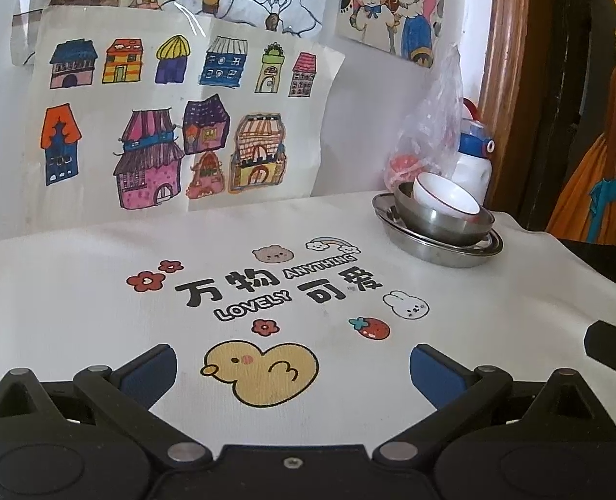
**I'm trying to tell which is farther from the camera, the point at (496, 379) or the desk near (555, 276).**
desk near (555, 276)

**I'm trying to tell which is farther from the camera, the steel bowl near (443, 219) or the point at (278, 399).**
steel bowl near (443, 219)

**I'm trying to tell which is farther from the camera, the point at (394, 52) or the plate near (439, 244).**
point at (394, 52)

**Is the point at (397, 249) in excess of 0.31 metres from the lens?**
yes

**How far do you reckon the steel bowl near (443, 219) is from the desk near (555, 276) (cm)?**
20.7

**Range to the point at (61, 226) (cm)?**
31.9

